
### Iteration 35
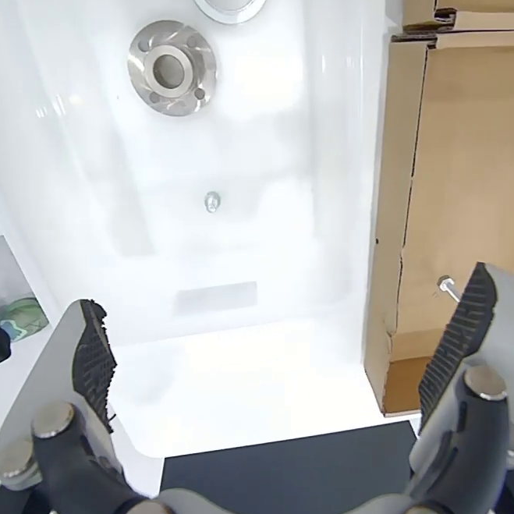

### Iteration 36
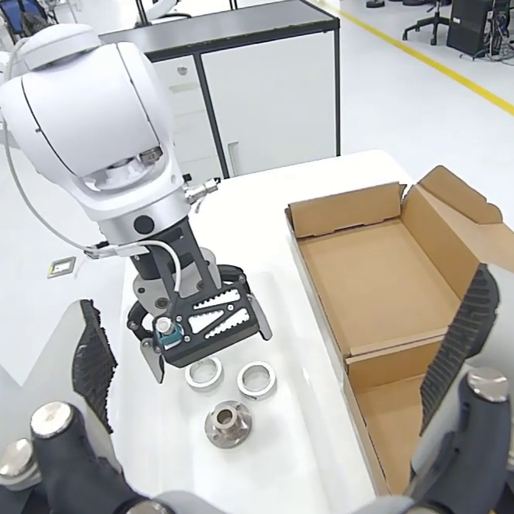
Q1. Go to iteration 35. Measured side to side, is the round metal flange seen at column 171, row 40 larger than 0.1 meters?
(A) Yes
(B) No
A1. (B) No

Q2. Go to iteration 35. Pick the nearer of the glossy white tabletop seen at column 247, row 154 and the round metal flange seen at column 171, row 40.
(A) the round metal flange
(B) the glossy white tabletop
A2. (A) the round metal flange

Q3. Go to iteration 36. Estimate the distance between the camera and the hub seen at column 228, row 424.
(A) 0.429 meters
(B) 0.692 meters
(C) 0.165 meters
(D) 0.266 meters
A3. (A) 0.429 meters

